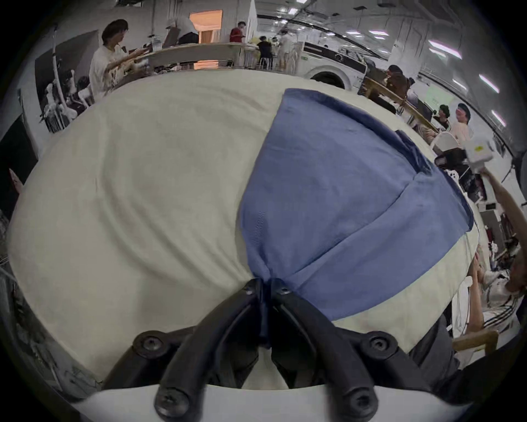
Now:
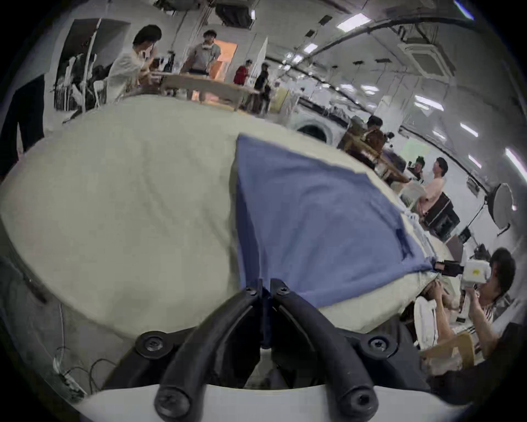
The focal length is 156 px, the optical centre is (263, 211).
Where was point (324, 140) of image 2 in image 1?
[342, 87]
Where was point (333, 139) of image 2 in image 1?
[352, 85]
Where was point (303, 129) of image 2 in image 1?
[316, 77]
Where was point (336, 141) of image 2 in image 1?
[355, 86]
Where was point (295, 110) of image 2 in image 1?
[302, 57]
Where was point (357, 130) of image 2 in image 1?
[376, 75]
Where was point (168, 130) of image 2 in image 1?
[147, 105]
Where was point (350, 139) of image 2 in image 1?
[371, 84]
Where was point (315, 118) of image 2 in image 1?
[328, 63]
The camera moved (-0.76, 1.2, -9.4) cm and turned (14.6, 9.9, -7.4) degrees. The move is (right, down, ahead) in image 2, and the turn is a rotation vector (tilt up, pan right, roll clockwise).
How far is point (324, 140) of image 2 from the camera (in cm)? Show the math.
In image 1: (342, 87)
Lens distortion: too large to triangulate
Estimated depth ~ 139.0 cm
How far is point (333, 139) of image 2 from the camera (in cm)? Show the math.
In image 1: (352, 85)
Lens distortion: too large to triangulate
Estimated depth ~ 136.9 cm
